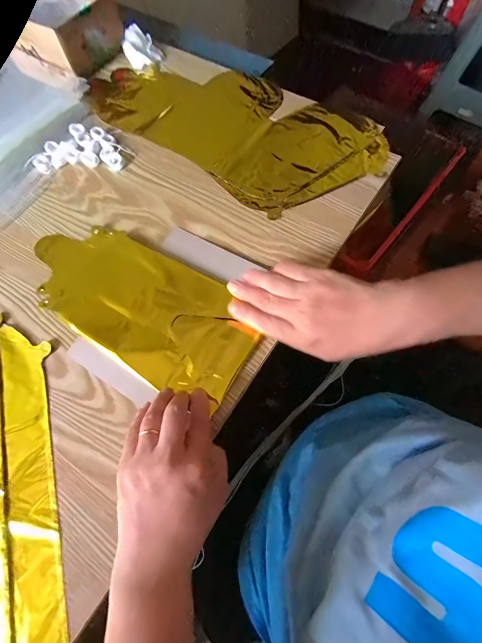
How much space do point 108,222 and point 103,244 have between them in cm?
3.7

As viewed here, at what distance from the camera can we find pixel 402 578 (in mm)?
188

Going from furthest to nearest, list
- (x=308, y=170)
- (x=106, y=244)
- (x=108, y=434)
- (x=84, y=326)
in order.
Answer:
(x=308, y=170), (x=106, y=244), (x=84, y=326), (x=108, y=434)

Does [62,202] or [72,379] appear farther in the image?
[62,202]

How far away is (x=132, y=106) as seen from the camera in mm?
481

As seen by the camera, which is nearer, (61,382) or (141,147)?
(61,382)

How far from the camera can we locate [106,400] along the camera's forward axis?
1.016ft

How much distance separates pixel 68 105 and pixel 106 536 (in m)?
0.574

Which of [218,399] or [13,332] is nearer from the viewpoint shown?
[218,399]

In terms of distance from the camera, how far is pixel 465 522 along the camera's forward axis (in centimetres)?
18.4

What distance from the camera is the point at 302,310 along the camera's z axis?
273mm

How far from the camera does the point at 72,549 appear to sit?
0.864ft

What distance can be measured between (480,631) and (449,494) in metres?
0.066

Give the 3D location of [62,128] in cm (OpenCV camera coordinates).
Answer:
(-26.3, -28.3, 45.5)

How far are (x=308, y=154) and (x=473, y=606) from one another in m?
0.457

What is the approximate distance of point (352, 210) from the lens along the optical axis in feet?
1.253

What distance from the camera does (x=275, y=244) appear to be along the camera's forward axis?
0.368 m

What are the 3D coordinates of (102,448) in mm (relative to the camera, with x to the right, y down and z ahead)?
(-131, 120, 293)

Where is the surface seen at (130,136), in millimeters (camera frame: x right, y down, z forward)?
(-160, -268, 449)

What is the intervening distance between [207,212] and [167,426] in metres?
0.268

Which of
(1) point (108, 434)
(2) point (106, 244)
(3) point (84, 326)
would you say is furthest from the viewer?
(2) point (106, 244)

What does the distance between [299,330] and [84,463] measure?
0.768 ft

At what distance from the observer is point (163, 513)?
220 millimetres
